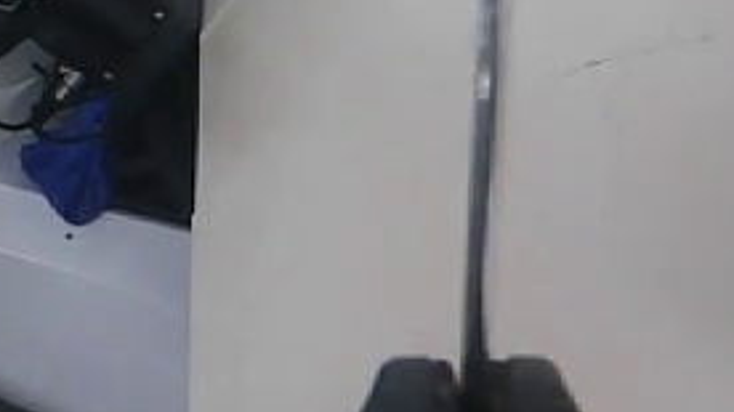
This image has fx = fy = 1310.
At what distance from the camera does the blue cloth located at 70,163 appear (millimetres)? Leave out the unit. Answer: 1195
